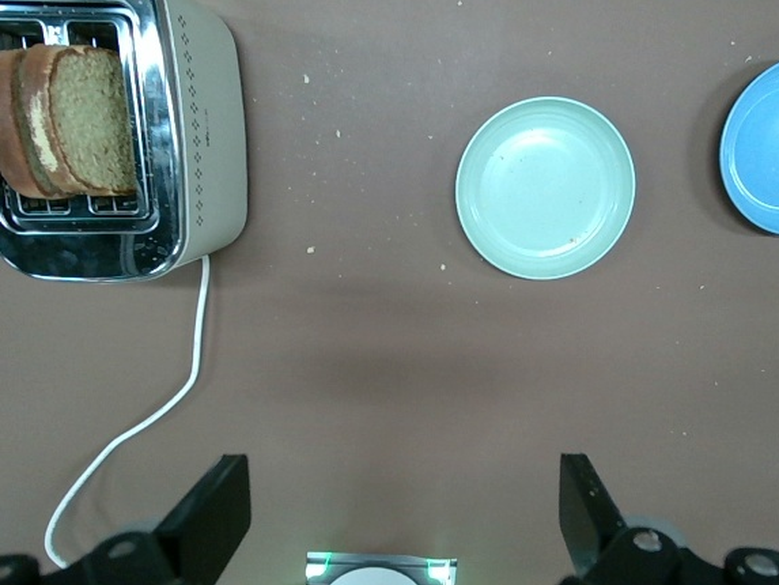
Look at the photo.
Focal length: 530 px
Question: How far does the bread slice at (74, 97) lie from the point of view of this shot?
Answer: 14.4 in

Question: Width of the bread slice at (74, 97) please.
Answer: 2.7 in

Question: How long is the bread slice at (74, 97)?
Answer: 4.0 in

